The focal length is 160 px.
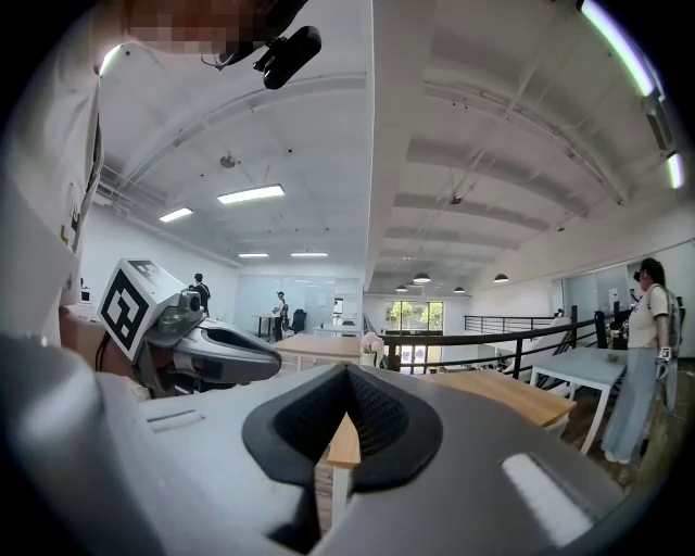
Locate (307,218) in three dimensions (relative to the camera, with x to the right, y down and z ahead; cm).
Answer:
(-112.7, -174.4, 447.4)

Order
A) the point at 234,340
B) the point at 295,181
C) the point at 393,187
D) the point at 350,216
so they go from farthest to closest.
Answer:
the point at 350,216 > the point at 295,181 > the point at 393,187 > the point at 234,340

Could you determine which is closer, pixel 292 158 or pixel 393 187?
pixel 393 187

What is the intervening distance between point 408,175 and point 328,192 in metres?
1.714

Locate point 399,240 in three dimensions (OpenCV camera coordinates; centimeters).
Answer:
(174.5, -131.6, 529.9)

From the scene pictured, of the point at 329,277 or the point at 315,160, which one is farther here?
the point at 329,277

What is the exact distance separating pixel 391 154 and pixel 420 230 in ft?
14.591

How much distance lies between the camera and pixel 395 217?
4185 mm

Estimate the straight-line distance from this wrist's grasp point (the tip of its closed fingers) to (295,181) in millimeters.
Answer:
3695

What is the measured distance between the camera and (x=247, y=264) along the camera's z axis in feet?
20.158

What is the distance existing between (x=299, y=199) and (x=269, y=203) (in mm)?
819

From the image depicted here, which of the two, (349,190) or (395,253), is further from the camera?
(395,253)

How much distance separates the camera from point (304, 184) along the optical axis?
3079 millimetres

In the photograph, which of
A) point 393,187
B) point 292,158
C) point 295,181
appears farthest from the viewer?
point 295,181

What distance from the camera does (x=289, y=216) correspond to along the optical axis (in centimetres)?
433.8

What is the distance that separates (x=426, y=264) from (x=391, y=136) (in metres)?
6.459

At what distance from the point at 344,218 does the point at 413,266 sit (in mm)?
3600

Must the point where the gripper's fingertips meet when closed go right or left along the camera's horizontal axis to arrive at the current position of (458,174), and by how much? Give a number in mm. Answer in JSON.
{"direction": "right", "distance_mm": 2096}

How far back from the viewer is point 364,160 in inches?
96.32

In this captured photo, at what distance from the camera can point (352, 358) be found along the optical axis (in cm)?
151.6

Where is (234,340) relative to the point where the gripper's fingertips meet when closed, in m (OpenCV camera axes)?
(-0.133, 0.022, 0.066)

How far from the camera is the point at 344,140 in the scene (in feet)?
6.811

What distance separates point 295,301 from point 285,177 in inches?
163.94

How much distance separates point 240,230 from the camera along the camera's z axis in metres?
5.026

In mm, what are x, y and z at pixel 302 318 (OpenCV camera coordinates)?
(-1562, 1368, 5537)

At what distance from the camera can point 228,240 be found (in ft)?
18.082

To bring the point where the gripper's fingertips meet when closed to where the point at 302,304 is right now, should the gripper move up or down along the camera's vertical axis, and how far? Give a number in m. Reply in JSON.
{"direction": "down", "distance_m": 0.858}
